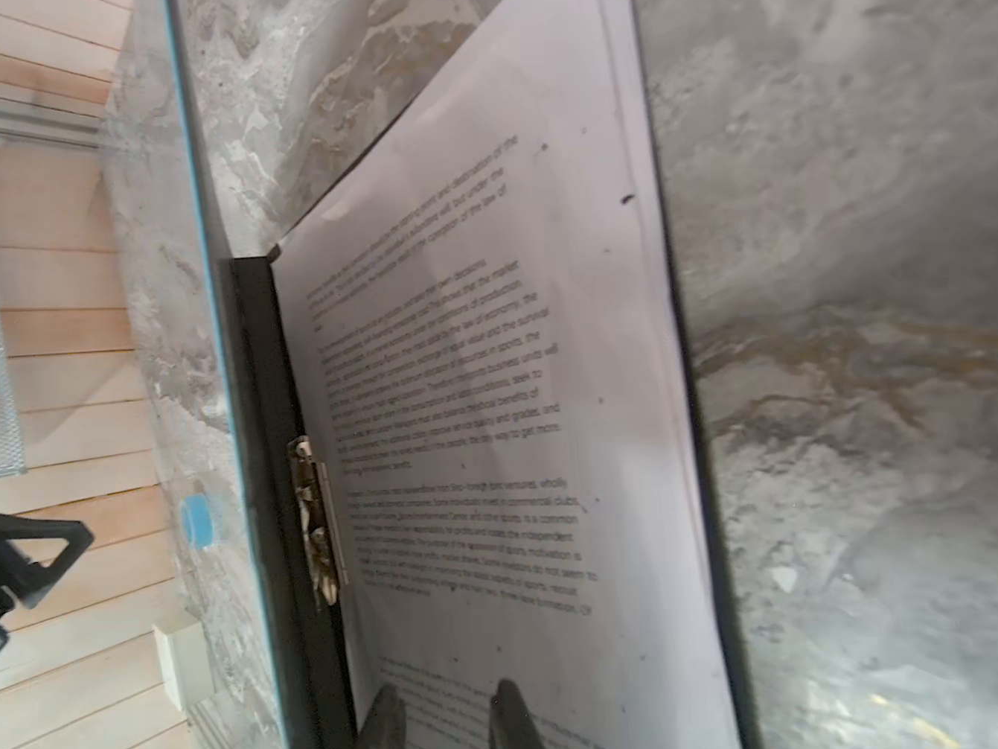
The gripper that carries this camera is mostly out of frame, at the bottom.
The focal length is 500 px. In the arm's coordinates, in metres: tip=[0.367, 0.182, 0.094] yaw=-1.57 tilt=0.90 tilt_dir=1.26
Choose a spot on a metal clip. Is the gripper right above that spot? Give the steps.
Metal clip: pixel (318, 523)
Spot straight below the gripper: (646, 572)
Offset right in the image ~ -0.185 m
Offset up in the image ~ -0.042 m, ignoring height (the point only appears above the landing spot because of the viewpoint)
Image right, in the arm's axes = (cos(yaw), sin(yaw)) = (cos(-1.57), sin(-1.57)) = (0.001, -1.000)
Image up, in the arm's axes = (-sin(yaw), cos(yaw)) = (1.000, 0.001)
Move = offset right * image right + offset up * image up = -0.185 * (0.001, -1.000) + (-0.042) * (1.000, 0.001) = (-0.042, 0.185) m
New position = tip + move = (0.367, 0.182) + (-0.042, 0.185) = (0.325, 0.367) m
Distance to move = sqrt((-0.042)**2 + 0.185**2) = 0.190 m
Lined up (within 0.02 m)? 0.190 >= 0.02, so no
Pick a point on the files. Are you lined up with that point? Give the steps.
Files: pixel (493, 415)
Spot straight below the gripper: (646, 572)
Offset right in the image ~ -0.060 m
Offset up in the image ~ 0.034 m
Image right, in the arm's axes = (cos(yaw), sin(yaw)) = (cos(-1.57), sin(-1.57)) = (0.001, -1.000)
Image up, in the arm's axes = (-sin(yaw), cos(yaw)) = (1.000, 0.001)
Move = offset right * image right + offset up * image up = -0.060 * (0.001, -1.000) + 0.034 * (1.000, 0.001) = (0.034, 0.060) m
New position = tip + move = (0.367, 0.182) + (0.034, 0.060) = (0.401, 0.242) m
Distance to move = sqrt(0.034**2 + 0.060**2) = 0.069 m
Lined up (within 0.02 m)? 0.069 >= 0.02, so no
